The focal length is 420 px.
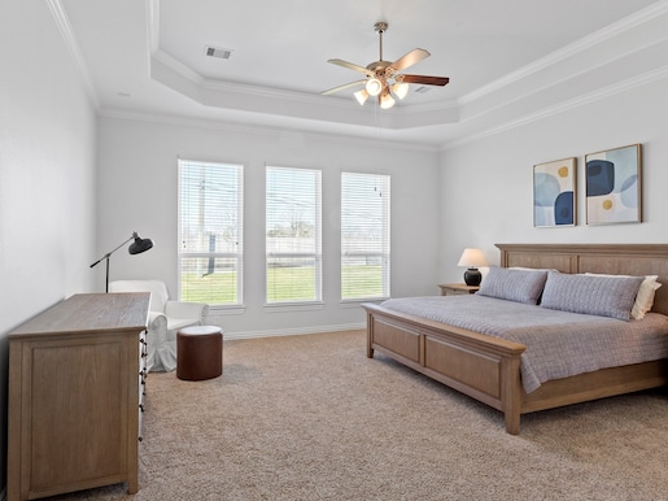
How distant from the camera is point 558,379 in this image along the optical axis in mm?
3092

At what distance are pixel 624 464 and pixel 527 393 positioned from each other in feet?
2.05

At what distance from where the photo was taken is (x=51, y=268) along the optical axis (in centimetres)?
275

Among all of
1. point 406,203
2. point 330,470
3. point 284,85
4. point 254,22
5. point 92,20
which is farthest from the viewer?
point 406,203

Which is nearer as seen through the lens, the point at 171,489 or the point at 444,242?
the point at 171,489

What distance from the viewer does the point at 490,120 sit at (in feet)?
17.9

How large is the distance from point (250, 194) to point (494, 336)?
364cm

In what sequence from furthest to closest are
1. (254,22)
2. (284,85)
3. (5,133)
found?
(284,85) → (254,22) → (5,133)

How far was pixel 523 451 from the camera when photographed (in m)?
2.64

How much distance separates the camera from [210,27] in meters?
3.60

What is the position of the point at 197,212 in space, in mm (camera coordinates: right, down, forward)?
(-1742, -489, 5347)

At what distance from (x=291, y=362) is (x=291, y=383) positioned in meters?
0.64

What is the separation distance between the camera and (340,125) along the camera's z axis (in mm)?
5580

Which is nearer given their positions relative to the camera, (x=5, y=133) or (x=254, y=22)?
(x=5, y=133)

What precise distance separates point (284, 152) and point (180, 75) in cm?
176

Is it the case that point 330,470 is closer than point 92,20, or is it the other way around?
point 330,470

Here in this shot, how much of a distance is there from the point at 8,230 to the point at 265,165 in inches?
155

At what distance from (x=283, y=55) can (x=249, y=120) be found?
4.31ft

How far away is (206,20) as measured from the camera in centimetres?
347

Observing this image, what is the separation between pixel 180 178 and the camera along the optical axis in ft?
17.2

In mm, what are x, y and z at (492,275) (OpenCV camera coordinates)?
(1817, 290, 4950)

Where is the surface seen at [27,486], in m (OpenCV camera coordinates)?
(-1.41, 1.08, 1.90)

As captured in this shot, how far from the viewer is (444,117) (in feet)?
18.5
